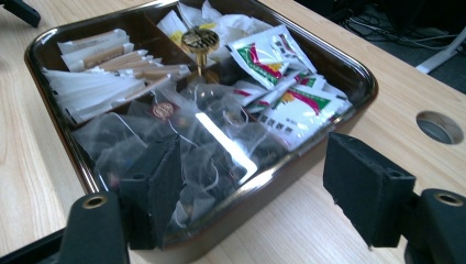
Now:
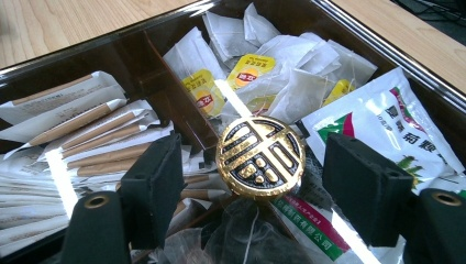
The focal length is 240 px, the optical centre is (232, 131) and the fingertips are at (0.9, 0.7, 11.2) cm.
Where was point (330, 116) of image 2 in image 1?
[243, 43]
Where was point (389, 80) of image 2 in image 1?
[278, 30]
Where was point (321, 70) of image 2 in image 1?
[244, 29]
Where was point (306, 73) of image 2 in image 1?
[233, 27]
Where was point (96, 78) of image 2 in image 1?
[116, 32]
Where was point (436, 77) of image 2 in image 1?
[303, 29]
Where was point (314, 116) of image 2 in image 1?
[235, 43]
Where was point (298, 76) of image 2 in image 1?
[229, 30]
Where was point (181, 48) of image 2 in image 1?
[165, 22]
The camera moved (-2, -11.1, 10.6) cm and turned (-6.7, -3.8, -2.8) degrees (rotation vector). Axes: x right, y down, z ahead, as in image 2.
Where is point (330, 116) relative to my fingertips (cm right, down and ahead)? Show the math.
Same point in image 1: (243, 43)
Lens distortion: small
Without the rotation = (243, 43) rotated by (6.7, 3.8, 2.8) degrees = (265, 10)
Parallax in y = 10 - 116 = -106 px
Pixels from centre = 10 - 131 = -121 px
Depth = (focal length · move down - pixels from centre · move ahead) / parallax = (240 · (-11.1) - (-121) · 10.6) / (-106) = (-2664 - (-1282.6)) / (-106) = -1381.4 / (-106) = 13.0 cm
Right of the camera = (x - centre x) · depth / focal length = (330 - 232) · 13.0 / 240 = 5.3 cm
Down from the camera = (y - centre y) · depth / focal length = (116 - 131) · 13.0 / 240 = -0.8 cm
Offset = (right, down, depth) - fingertips = (5.3, -0.8, 13.0) - (0.9, 0.7, 11.2) = (4.4, -1.5, 1.8) cm
If I closed now, would that point be between the fingertips? no
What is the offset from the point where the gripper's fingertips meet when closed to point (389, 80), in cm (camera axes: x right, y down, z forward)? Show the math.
Same point in image 1: (278, 30)
Lens distortion: small
Without the rotation = (278, 30) rotated by (6.7, 3.8, 2.8) degrees = (304, -4)
Parallax in x = 304 - 389 = -85 px
Pixels from centre = 304 - 232 = 72 px
Depth = (focal length · move right - pixels from centre · move ahead) / parallax = (240 · (-2) - 72 · 10.6) / (-85) = (-480 - 763.2) / (-85) = -1243.2 / (-85) = 14.6 cm
Right of the camera = (x - centre x) · depth / focal length = (389 - 232) · 14.6 / 240 = 9.6 cm
Down from the camera = (y - centre y) · depth / focal length = (80 - 131) · 14.6 / 240 = -3.1 cm
Offset = (right, down, depth) - fingertips = (9.6, -3.1, 14.6) - (0.9, 0.7, 11.2) = (8.7, -3.8, 3.4) cm
If I closed now, would that point be between the fingertips? no
